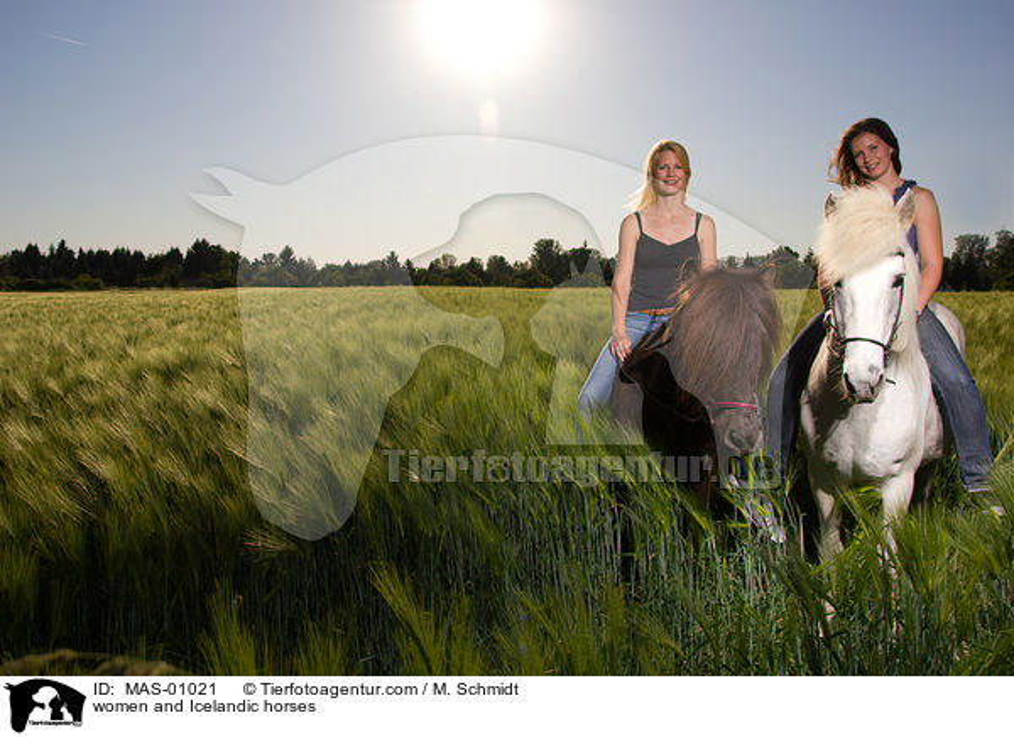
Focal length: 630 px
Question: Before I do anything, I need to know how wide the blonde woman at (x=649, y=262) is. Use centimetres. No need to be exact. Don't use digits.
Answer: thirty-six centimetres

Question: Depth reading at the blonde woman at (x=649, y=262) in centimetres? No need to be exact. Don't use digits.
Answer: two hundred forty-eight centimetres

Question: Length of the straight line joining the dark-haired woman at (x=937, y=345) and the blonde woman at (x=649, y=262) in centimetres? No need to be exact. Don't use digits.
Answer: one hundred twenty-three centimetres

